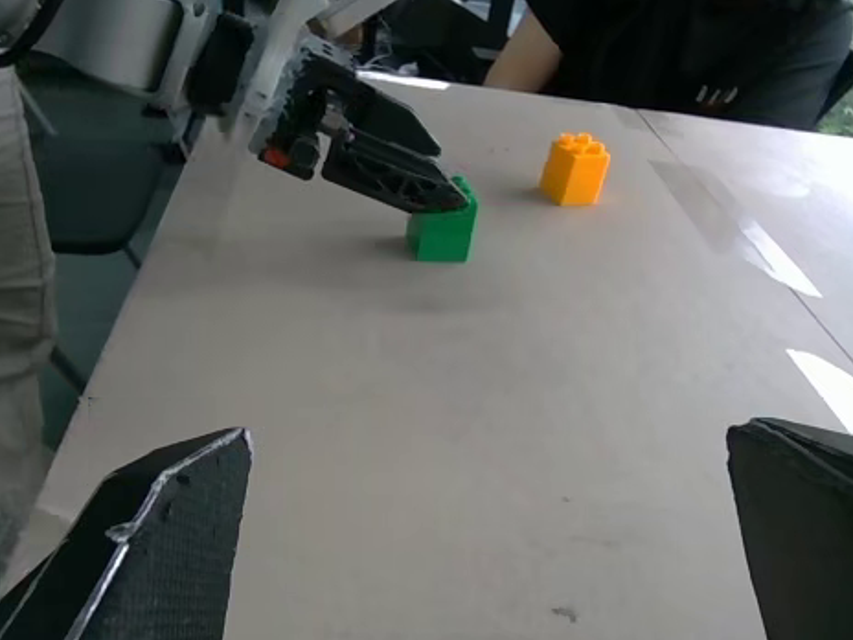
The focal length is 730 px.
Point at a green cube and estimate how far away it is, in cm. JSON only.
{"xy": [438, 238], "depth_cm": 40.9}
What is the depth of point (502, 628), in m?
0.233
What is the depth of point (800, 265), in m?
0.489
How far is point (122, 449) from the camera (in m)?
0.271
